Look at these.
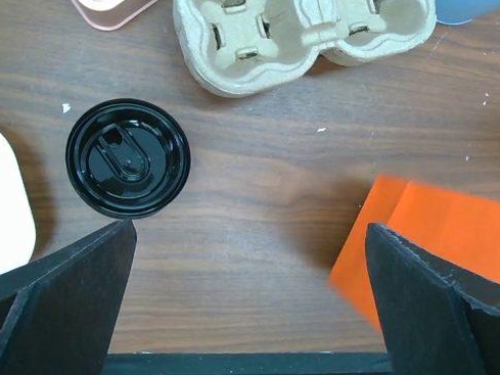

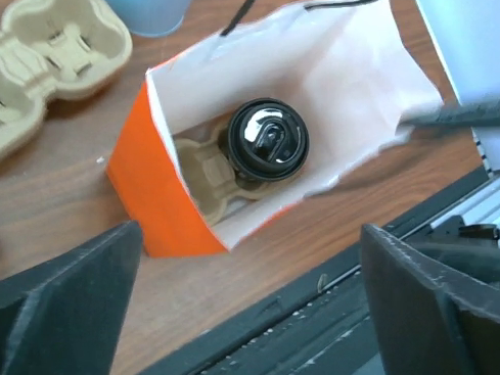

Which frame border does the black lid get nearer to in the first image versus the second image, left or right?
left
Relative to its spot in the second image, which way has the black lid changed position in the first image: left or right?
left
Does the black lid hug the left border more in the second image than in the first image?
no
